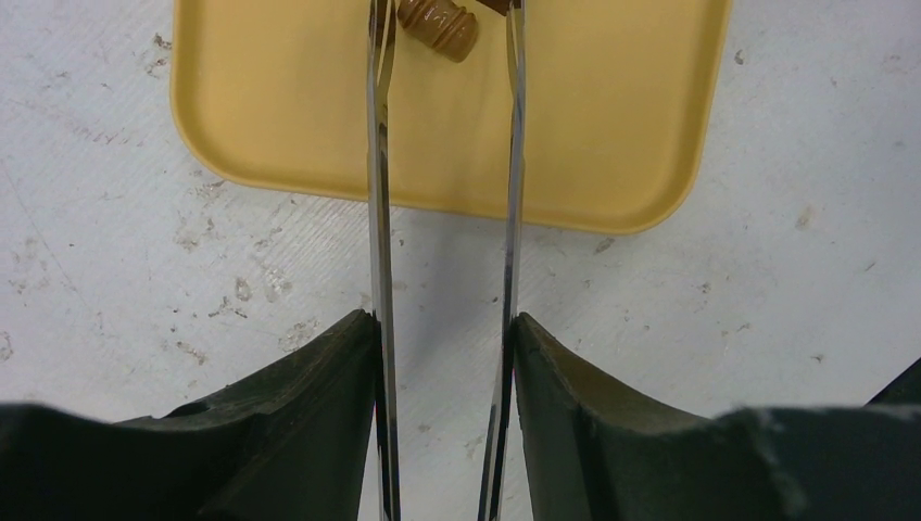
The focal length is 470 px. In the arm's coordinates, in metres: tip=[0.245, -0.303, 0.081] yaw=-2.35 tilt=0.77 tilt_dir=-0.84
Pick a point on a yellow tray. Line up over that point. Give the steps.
Yellow tray: at (621, 53)
Going straight down, the gripper lands at: (439, 285)
Gap right in the image ≈ 0.080 m
Gap up in the image ≈ 0.103 m
Image right, in the arm's axes = (cos(yaw), sin(yaw)) = (cos(-2.35), sin(-2.35)) = (-0.703, -0.711)
Image up, in the arm's axes = (-sin(yaw), cos(yaw)) = (0.711, -0.703)
Move = gap right × image right + gap up × image up = 0.080 × (-0.703, -0.711) + 0.103 × (0.711, -0.703) = (0.017, -0.129) m
Goal = tip + move = (0.245, -0.303) + (0.017, -0.129) = (0.262, -0.432) m
Distance to move = √(0.017² + (-0.129)²) = 0.130 m
Lined up to begin with (within 0.02 m)? 0.130 ≥ 0.02, so no
